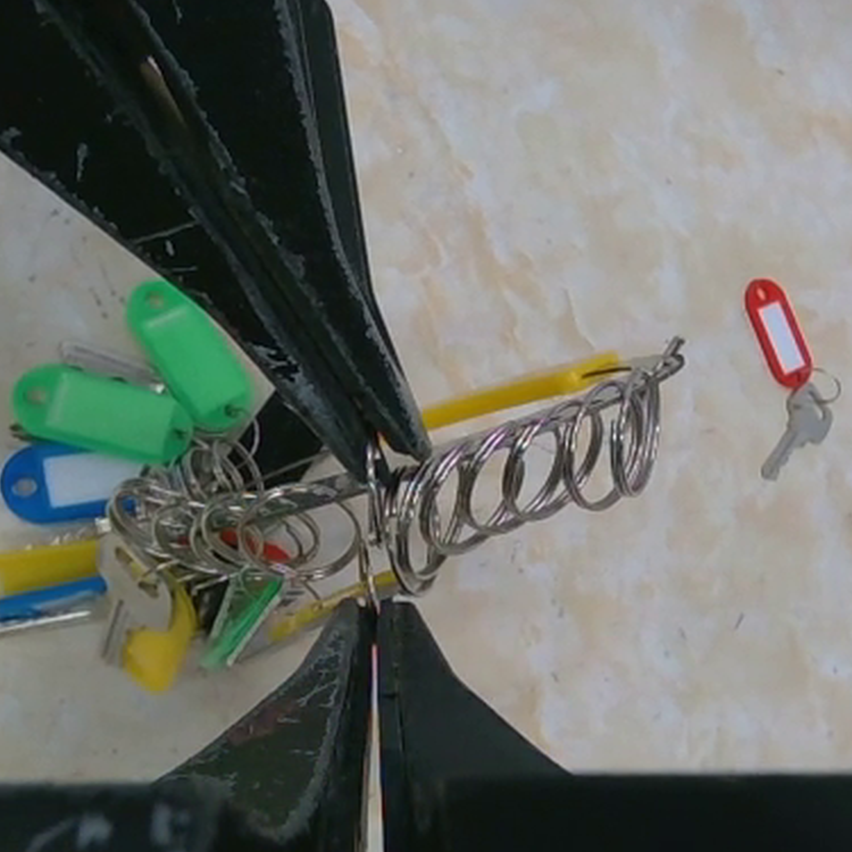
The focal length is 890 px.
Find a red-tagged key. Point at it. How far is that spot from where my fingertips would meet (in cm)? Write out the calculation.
Where the fingertips would meet: pixel (382, 619), depth: about 14.9 cm
Red-tagged key: pixel (780, 337), depth: about 37.5 cm
Forward = object depth - fingertip depth = 37.5 - 14.9 = 22.6 cm
Right of the fingertips: about 16.3 cm
Down from the fingertips: about -8.8 cm
Distance = sqrt(forward^2 + right^2 + down^2) = sqrt(22.6^2 + 16.3^2 + (-8.8)^2) = 29.2 cm
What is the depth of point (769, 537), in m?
0.360
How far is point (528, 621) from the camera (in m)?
0.303
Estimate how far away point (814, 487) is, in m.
0.376
